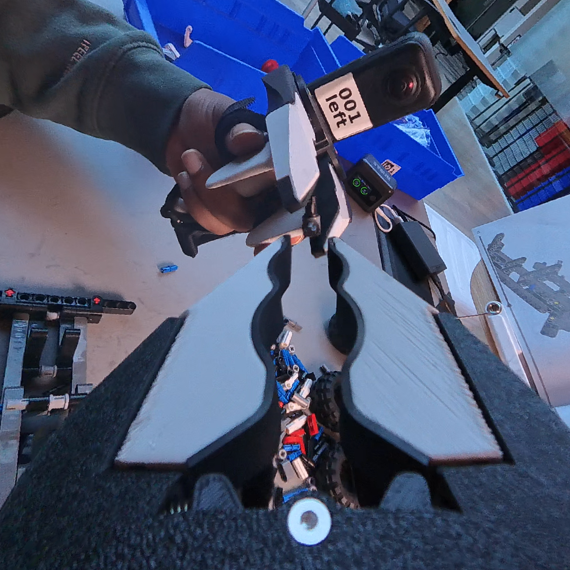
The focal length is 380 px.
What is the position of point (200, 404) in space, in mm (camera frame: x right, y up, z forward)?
(-16, -23, 74)

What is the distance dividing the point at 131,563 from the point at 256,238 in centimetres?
17.0

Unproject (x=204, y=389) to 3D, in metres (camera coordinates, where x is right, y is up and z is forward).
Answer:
(-0.016, -0.021, 0.077)

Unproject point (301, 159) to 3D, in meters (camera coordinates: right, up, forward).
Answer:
(0.008, 0.053, 0.158)

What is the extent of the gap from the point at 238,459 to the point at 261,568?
23 mm

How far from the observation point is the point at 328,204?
0.185 metres

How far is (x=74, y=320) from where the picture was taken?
0.273m

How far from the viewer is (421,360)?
8.1cm

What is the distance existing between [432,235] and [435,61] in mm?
536

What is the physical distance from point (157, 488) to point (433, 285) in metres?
0.637

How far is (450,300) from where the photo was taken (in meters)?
0.632

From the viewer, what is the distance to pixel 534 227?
1.116ft

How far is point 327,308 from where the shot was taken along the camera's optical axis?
17.30 inches

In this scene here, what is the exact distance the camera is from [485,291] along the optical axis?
0.335 meters

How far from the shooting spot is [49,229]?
30.0 centimetres

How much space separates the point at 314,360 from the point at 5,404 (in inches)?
10.03

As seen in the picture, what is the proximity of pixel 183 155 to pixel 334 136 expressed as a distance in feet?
0.363

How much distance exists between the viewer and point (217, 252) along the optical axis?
38.7 cm
